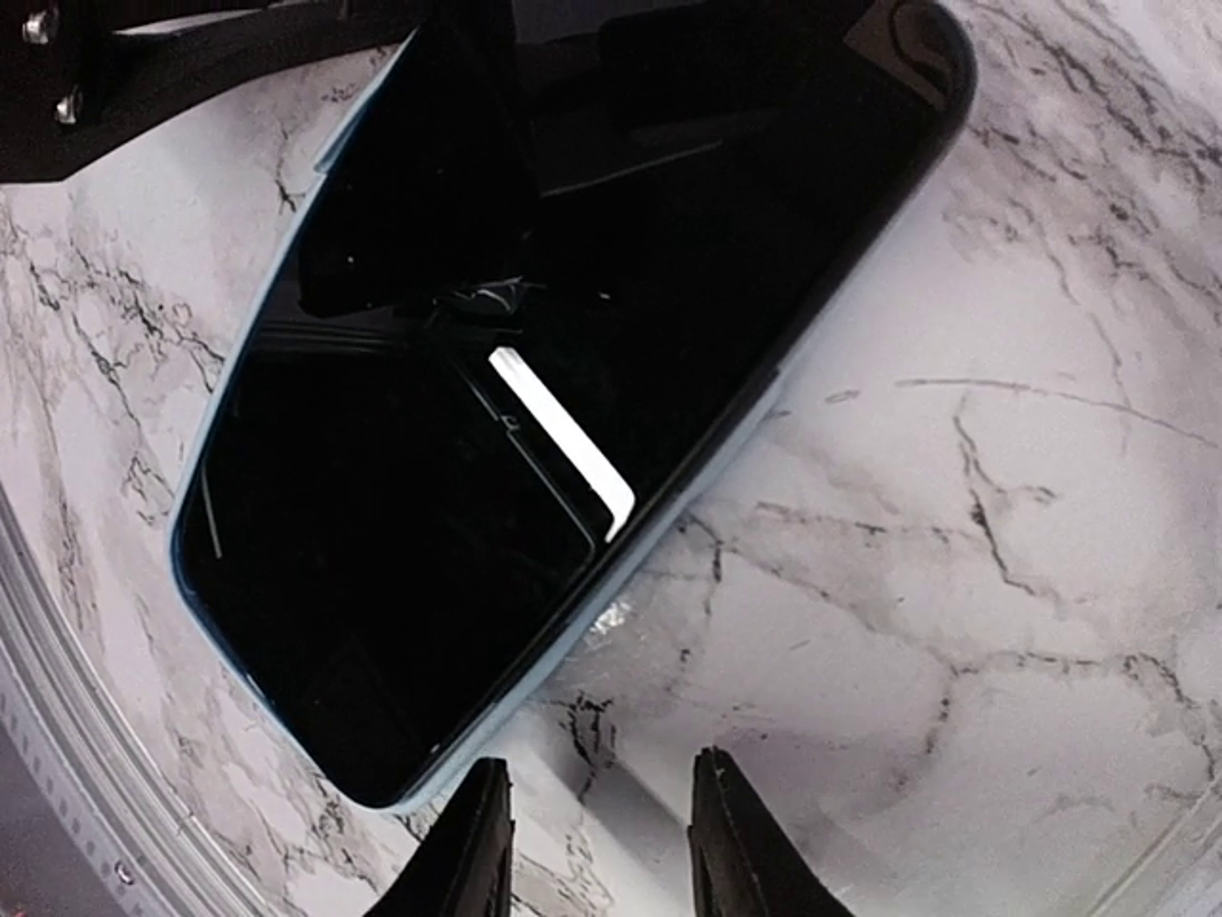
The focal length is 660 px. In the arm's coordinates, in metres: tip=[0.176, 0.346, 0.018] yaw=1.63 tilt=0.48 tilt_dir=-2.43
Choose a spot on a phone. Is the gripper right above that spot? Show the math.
Phone: pixel (569, 243)
Going straight down, the gripper lands at: (616, 764)
Gap right in the picture ≈ 0.001 m
Gap up in the picture ≈ 0.078 m
Picture right, in the arm's axes = (cos(yaw), sin(yaw)) = (cos(1.63), sin(1.63)) = (-0.059, 0.998)
Picture up, in the arm's axes = (-sin(yaw), cos(yaw)) = (-0.998, -0.059)
Move = gap right * picture right + gap up * picture up = 0.001 * (-0.059, 0.998) + 0.078 * (-0.998, -0.059) = (-0.078, -0.004) m
Target = tip + move = (0.176, 0.346) + (-0.078, -0.004) = (0.098, 0.342) m
Distance to move = sqrt((-0.078)^2 + (-0.004)^2) = 0.078 m
Lined up (within 0.02 m)? 0.078 >= 0.02, so no
